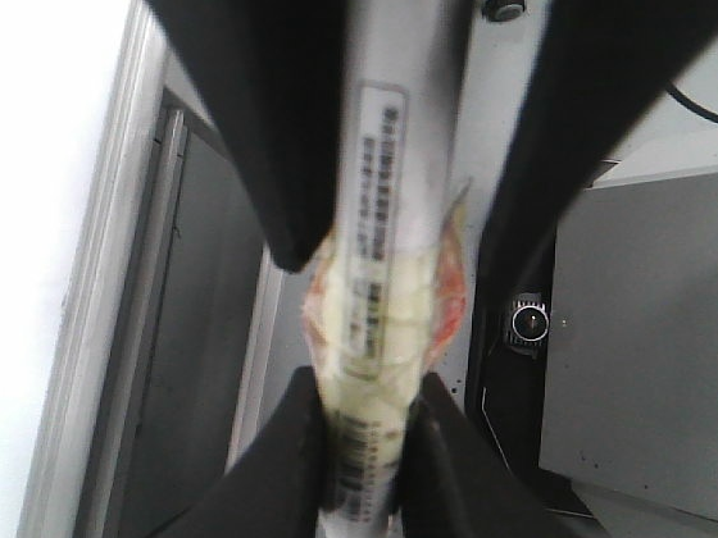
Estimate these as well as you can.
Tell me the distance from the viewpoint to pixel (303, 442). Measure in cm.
approximately 8.7 centimetres

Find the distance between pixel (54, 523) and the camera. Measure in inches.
approximately 9.6 inches

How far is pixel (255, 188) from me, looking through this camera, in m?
approximately 0.078 metres

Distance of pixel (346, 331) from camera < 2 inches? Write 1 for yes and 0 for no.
0

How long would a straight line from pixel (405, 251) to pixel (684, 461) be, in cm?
approximately 58.1 centimetres

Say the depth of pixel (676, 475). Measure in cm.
approximately 57.2 centimetres

